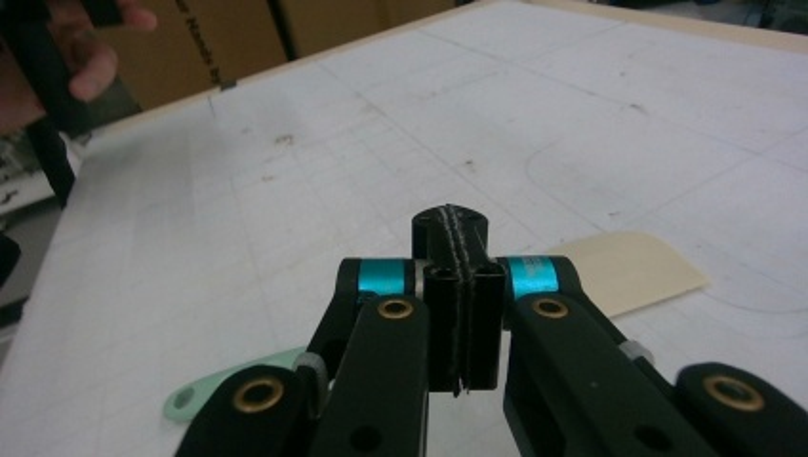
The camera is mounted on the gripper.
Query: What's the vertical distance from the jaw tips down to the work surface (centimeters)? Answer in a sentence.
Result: The drop is 5.9cm.
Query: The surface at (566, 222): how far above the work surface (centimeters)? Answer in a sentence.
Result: Its height is 0.0cm.
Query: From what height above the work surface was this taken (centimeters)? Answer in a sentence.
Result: It's 13.6cm up.
